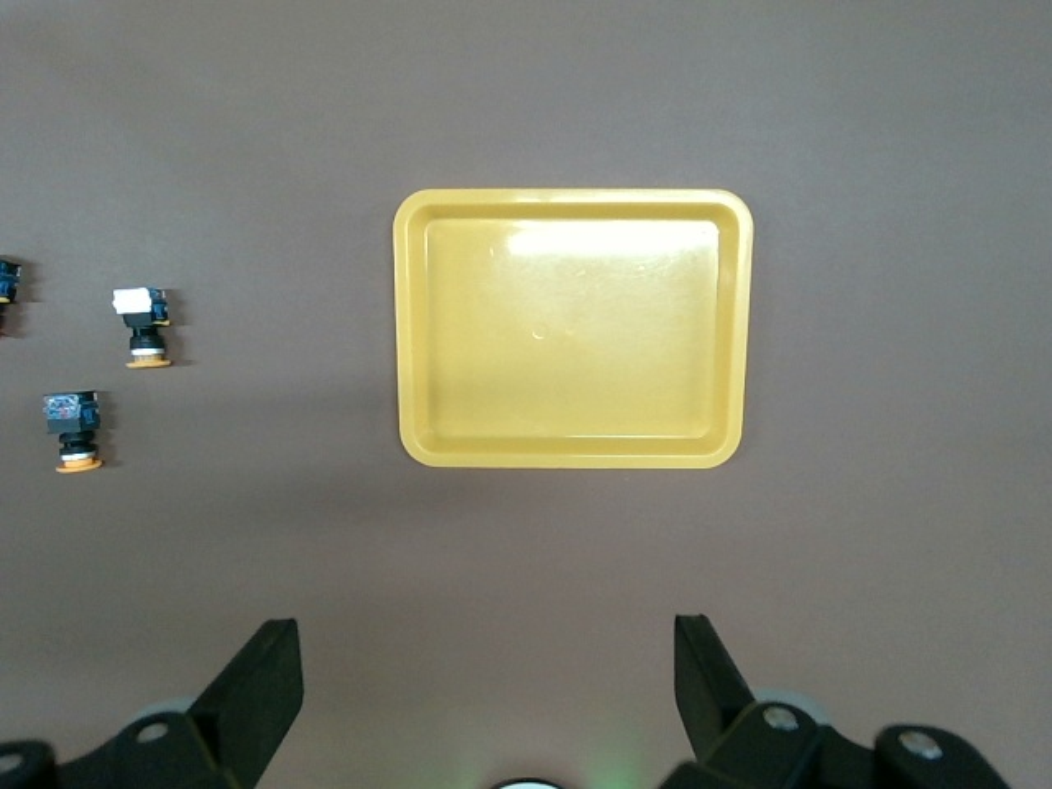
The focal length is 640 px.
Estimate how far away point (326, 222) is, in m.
0.617
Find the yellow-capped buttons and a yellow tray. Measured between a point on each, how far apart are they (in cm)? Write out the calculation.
Yellow-capped buttons: pixel (76, 428), depth ≈ 62.8 cm
Yellow tray: pixel (567, 201), depth ≈ 58.8 cm
Offset across the image ≈ 53.1 cm
Depth offset = 62.8 − 58.8 = 4.0 cm
Total distance = √(offset across the image² + depth offset²) = √(53.1² + 4.0²) = 53.3 cm
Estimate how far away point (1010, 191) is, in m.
0.593
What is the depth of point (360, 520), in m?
0.666
